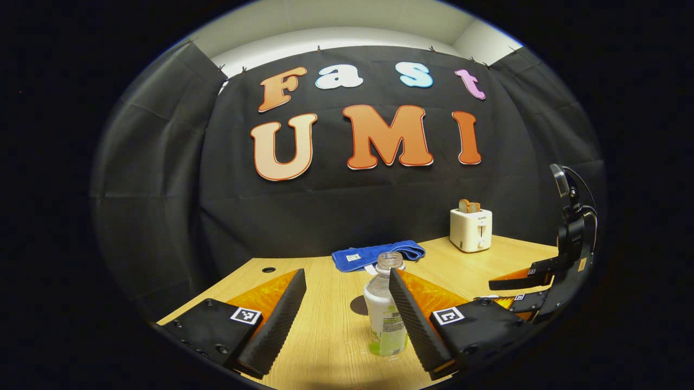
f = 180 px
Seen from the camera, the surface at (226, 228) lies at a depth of 25.1 inches.
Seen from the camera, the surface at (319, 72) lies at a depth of 26.1 inches.
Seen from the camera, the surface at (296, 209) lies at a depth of 25.0 inches.
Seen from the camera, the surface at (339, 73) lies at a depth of 25.8 inches.
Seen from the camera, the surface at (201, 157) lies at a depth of 24.7 inches.
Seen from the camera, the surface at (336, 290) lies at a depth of 15.9 inches.
